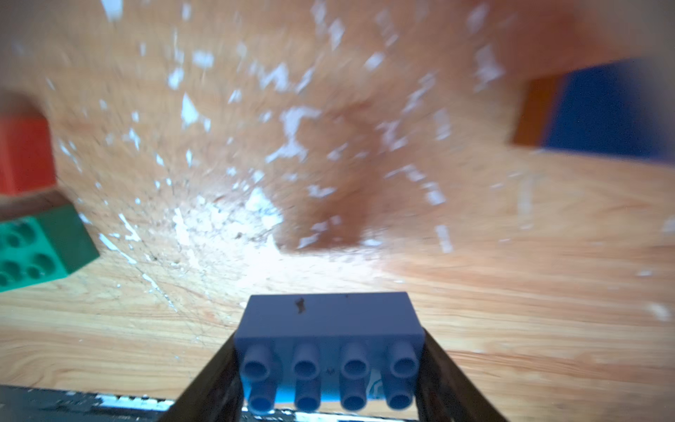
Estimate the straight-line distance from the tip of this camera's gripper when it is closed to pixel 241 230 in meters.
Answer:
0.076

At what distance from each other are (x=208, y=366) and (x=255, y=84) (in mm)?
109

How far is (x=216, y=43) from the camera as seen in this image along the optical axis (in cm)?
11.0

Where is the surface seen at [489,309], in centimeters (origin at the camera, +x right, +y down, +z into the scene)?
(11.0, 6.7, 16.3)

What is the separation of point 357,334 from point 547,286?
0.163m

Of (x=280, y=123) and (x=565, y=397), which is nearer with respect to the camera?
(x=280, y=123)

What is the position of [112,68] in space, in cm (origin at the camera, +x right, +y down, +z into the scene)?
(-10.2, -6.0, 11.1)

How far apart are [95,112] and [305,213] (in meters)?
0.113

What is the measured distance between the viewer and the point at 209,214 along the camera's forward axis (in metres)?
0.133

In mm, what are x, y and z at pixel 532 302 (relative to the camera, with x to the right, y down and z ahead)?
(140, 63, 163)

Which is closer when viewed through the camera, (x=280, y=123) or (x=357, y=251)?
(x=280, y=123)

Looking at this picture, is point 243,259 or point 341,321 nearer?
point 341,321

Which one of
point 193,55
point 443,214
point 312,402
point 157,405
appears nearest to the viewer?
point 312,402

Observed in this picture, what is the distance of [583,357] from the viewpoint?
0.181 m

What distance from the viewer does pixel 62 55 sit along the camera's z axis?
0.355 ft

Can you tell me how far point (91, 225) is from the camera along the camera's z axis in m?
0.131

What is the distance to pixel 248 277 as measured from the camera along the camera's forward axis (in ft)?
0.477

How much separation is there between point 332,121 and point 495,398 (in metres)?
0.236

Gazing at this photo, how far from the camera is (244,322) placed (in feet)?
0.268

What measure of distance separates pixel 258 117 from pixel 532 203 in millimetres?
165

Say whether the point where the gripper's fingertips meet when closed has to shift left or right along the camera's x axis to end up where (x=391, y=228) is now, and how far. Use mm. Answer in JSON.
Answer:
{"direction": "right", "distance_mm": 36}

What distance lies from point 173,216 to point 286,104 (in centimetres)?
8.5

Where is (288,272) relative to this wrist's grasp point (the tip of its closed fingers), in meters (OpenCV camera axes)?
(-0.027, -0.013, 0.051)

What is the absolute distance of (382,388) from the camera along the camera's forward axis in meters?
0.082

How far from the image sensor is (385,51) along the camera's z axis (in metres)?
0.115

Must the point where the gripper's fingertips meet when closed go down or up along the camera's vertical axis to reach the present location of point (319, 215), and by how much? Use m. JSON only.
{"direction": "up", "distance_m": 0.045}

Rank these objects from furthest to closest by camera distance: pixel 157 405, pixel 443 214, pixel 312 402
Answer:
pixel 157 405
pixel 443 214
pixel 312 402
